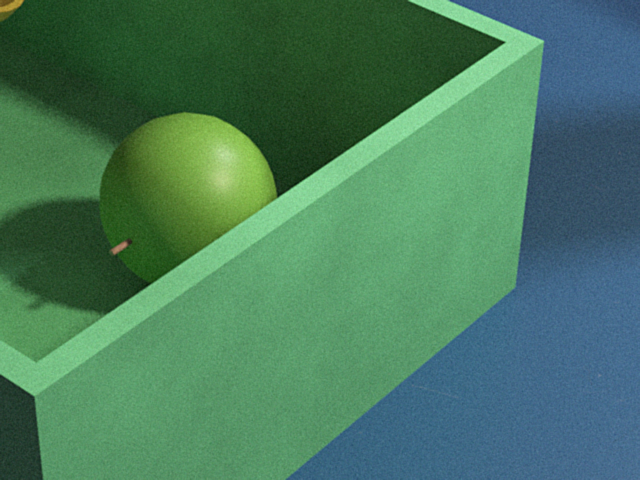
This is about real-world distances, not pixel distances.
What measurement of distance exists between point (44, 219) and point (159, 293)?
0.765 feet

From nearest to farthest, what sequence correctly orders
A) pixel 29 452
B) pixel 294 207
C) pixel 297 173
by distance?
1. pixel 29 452
2. pixel 294 207
3. pixel 297 173

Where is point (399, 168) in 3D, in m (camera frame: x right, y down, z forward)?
(0.028, -0.025, 0.615)

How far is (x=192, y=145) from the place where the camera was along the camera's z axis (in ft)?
2.24

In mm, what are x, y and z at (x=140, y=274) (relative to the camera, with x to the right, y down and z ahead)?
(-72, 14, 705)

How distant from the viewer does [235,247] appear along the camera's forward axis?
0.56 m

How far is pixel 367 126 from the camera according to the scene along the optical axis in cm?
73.3

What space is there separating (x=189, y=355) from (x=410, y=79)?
194 mm

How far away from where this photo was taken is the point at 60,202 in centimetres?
77.0

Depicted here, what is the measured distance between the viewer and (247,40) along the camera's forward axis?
75.7cm

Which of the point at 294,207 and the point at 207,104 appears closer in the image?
the point at 294,207

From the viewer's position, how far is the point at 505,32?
666mm

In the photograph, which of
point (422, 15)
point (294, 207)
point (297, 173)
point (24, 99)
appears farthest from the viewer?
point (24, 99)

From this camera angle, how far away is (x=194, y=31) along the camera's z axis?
778 millimetres

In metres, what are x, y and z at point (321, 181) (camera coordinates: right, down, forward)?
(0.001, -0.020, 0.587)

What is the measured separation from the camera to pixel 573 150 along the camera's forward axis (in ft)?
2.68

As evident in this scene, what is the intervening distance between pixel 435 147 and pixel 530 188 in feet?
0.56

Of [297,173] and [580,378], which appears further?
[297,173]

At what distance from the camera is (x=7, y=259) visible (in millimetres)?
738

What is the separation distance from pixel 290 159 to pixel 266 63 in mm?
46

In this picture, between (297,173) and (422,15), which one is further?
(297,173)

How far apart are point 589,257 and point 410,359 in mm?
112

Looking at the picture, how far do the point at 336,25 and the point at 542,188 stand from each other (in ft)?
0.45
